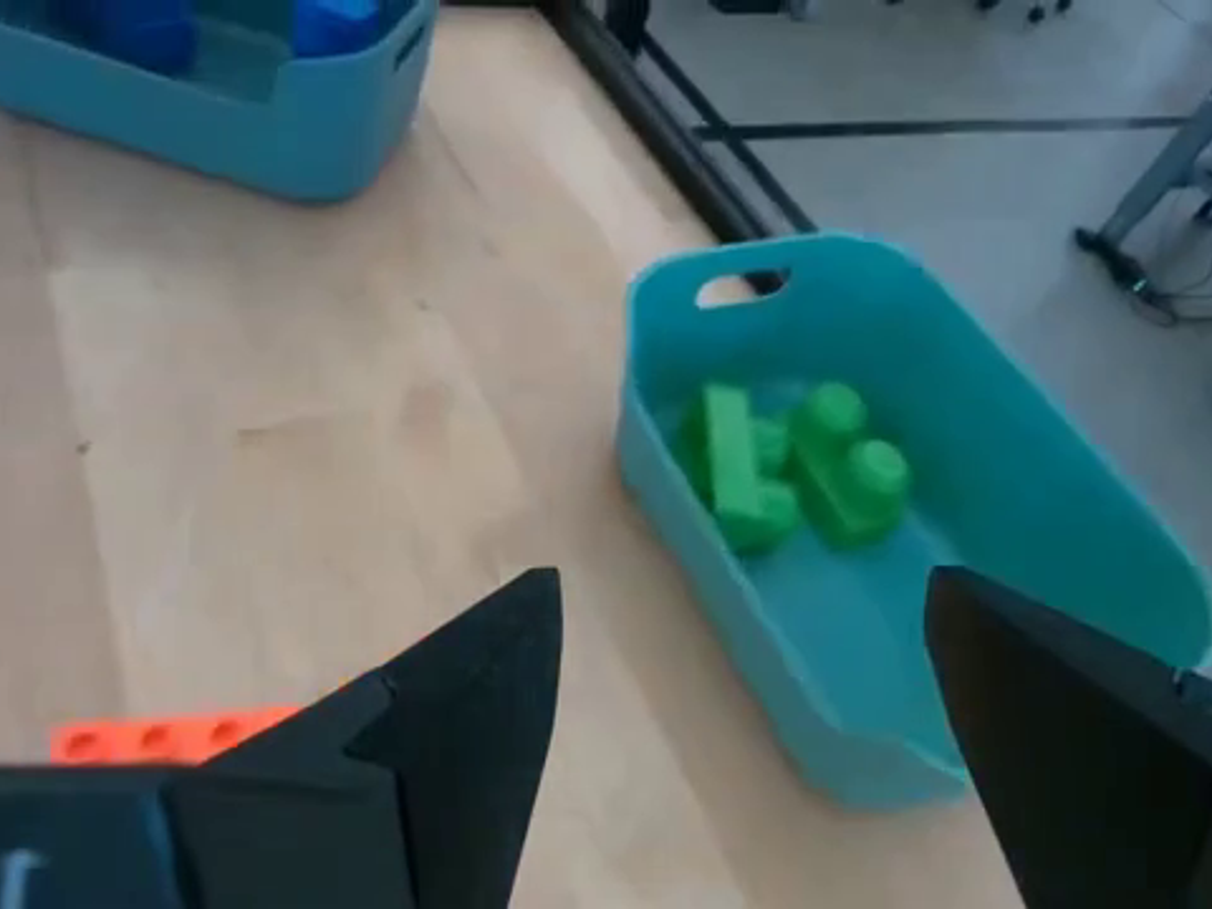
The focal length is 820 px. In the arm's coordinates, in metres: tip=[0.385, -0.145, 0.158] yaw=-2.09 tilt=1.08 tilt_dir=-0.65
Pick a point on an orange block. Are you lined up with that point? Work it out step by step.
Orange block: pixel (172, 741)
Where the gripper would land, going straight down: (556, 886)
Offset right in the image ≈ -0.104 m
Offset up in the image ≈ 0.021 m
Image right, in the arm's axes = (cos(yaw), sin(yaw)) = (cos(-2.09), sin(-2.09)) = (-0.496, -0.868)
Image up, in the arm's axes = (-sin(yaw), cos(yaw)) = (0.868, -0.496)
Move = offset right · image right + offset up · image up = -0.104 · (-0.496, -0.868) + 0.021 · (0.868, -0.496) = (0.070, 0.080) m
Target = tip + move = (0.385, -0.145) + (0.070, 0.080) = (0.455, -0.065) m
Length of the move = √(0.070² + 0.080²) = 0.106 m
Lined up (within 0.02 m)? 0.106 ≥ 0.02, so no
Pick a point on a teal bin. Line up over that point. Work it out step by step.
Teal bin: pixel (1066, 546)
Where the gripper would land, going straight down: (556, 886)
Offset right in the image ≈ 0.171 m
Offset up in the image ≈ 0.114 m
Image right, in the arm's axes = (cos(yaw), sin(yaw)) = (cos(-2.09), sin(-2.09)) = (-0.496, -0.868)
Image up, in the arm's axes = (-sin(yaw), cos(yaw)) = (0.868, -0.496)
Move = offset right · image right + offset up · image up = 0.171 · (-0.496, -0.868) + 0.114 · (0.868, -0.496) = (0.014, -0.205) m
Target = tip + move = (0.385, -0.145) + (0.014, -0.205) = (0.399, -0.350) m
Length of the move = √(0.014² + (-0.205)²) = 0.205 m
Lined up to begin with (within 0.02 m)? 0.205 ≥ 0.02, so no
